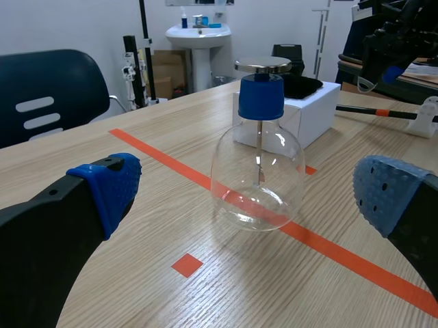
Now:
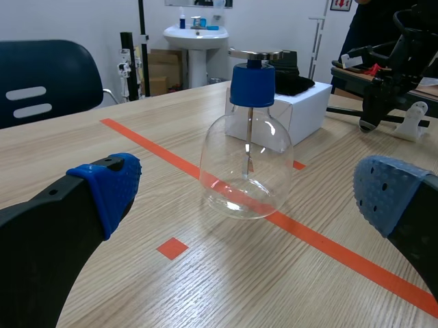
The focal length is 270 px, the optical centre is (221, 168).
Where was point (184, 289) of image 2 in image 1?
[201, 308]
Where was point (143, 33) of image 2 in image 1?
[146, 37]
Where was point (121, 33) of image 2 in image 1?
[124, 37]
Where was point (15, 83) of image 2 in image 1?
[24, 95]
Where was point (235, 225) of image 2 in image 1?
[249, 237]
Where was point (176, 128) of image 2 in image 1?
[184, 135]
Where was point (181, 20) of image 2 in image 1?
[183, 20]
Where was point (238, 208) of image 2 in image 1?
[251, 219]
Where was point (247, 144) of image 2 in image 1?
[258, 156]
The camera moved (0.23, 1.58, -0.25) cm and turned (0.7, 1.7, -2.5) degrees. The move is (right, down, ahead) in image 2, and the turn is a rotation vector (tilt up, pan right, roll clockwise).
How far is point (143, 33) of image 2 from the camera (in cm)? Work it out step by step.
Match in image 1: (146, 37)
Lens distortion: small
Without the rotation = (146, 37) rotated by (-0.7, -1.7, 2.5) degrees = (144, 37)
Shift in y = 37 - 33 = 4 px, too small to triangulate
Estimated depth ≈ 107.9 cm
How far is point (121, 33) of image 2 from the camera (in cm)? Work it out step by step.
Match in image 1: (124, 37)
Lens distortion: small
Without the rotation = (124, 37) rotated by (-0.7, -1.7, 2.5) degrees = (121, 35)
Shift in y = 35 - 33 = 2 px, too small to triangulate
Estimated depth ≈ 167.8 cm
